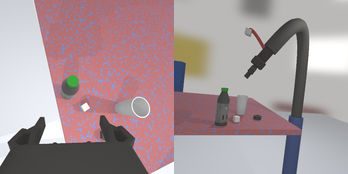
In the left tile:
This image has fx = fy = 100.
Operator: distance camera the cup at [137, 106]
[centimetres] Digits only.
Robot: 38.7
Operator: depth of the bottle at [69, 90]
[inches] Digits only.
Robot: 10.4
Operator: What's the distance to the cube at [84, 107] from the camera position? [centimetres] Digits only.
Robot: 37.6
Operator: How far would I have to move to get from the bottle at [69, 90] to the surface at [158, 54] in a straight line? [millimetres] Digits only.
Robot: 584
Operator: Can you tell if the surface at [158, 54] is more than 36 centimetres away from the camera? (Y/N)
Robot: Y
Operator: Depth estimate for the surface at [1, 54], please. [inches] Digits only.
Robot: 45.9
